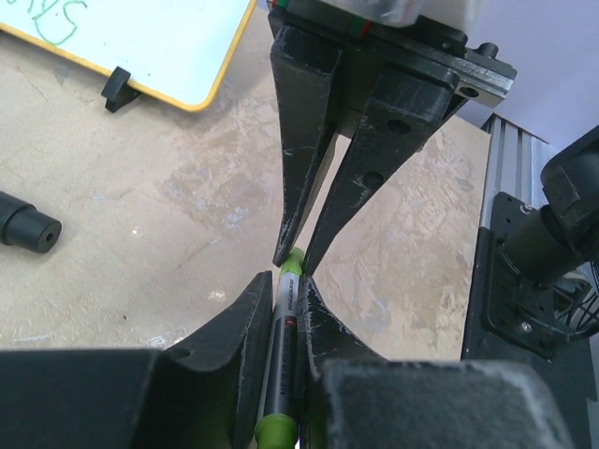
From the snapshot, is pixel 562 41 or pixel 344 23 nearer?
pixel 344 23

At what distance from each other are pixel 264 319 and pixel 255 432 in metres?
0.030

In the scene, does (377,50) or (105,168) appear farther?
(105,168)

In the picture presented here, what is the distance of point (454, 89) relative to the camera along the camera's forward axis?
10.5cm

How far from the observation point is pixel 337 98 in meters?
0.128

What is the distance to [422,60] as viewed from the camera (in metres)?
0.104

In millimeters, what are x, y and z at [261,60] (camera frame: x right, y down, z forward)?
(-57, -219, 475)

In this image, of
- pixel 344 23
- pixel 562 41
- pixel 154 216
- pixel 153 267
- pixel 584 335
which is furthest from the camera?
pixel 562 41

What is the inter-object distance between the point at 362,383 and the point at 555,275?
1.290ft

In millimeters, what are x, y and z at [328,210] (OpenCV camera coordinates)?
(10, -8, 159)

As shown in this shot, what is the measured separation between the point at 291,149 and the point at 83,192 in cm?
22.1

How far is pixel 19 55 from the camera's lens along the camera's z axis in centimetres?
35.0

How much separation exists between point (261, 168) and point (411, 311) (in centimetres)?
19.4

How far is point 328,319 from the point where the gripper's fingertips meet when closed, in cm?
5.2

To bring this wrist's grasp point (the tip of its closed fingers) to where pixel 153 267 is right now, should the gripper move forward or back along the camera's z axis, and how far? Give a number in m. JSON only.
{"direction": "forward", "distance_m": 0.121}

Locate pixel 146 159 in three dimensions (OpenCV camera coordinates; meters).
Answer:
(-0.142, -0.061, 0.324)

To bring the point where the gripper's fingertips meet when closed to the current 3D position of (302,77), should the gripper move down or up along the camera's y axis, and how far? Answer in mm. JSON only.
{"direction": "up", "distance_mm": 71}

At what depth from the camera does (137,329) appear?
241mm

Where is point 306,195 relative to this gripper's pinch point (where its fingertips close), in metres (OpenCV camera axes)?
(0.009, -0.038, 0.012)

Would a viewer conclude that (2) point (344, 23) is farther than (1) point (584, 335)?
No

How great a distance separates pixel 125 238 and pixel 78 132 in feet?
0.397

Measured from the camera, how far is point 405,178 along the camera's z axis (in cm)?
42.4

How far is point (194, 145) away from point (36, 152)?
0.418 ft

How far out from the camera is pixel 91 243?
0.870ft

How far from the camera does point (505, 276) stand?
0.361 meters

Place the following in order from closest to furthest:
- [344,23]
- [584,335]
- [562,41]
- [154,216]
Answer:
1. [344,23]
2. [154,216]
3. [584,335]
4. [562,41]

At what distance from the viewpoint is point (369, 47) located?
0.347ft
